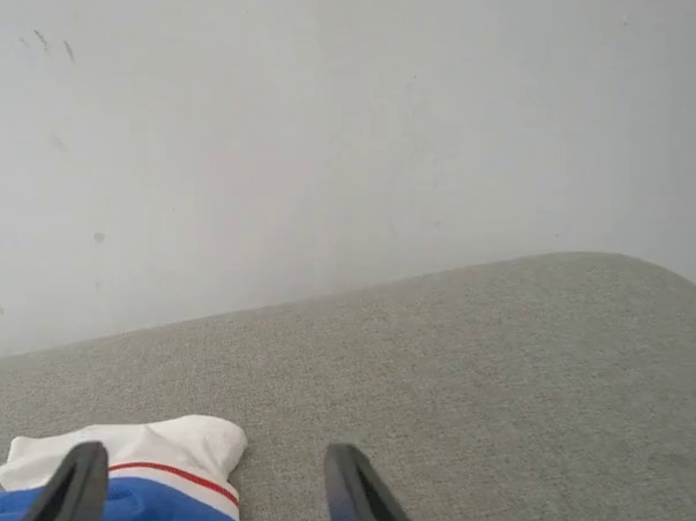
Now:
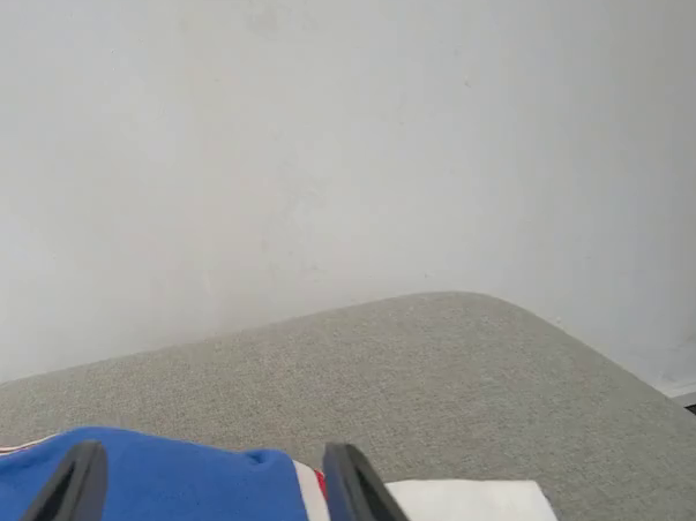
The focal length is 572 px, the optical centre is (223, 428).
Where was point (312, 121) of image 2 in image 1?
[451, 65]
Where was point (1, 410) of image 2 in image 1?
[127, 360]
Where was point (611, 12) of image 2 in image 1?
out of view
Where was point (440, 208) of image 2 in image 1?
[582, 160]
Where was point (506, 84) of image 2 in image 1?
[670, 23]
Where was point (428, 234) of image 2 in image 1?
[566, 189]
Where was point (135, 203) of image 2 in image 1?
[257, 153]
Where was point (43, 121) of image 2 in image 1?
[172, 68]
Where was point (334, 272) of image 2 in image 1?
[458, 229]
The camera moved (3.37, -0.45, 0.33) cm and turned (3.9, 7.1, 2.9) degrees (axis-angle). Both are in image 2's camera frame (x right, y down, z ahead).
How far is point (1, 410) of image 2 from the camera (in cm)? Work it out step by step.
Same point in image 1: (127, 360)
Lens distortion: small
Without the rotation = (127, 360) rotated by (-3.9, -7.1, -2.9) degrees = (50, 405)
Parallax in x = 50 - 1 = 49 px
Pixels from centre = 50 - 223 = -173 px
Depth = (focal length * move right - pixels from centre * move ahead) / parallax = (572 * 3.37 - (-173) * 0.33) / 49 = (1927.64 - (-57.09)) / 49 = 1984.73 / 49 = 40.5 cm
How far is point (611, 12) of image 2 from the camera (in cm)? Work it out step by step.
Same point in image 1: out of view, so can't triangulate
Depth: about 47.6 cm
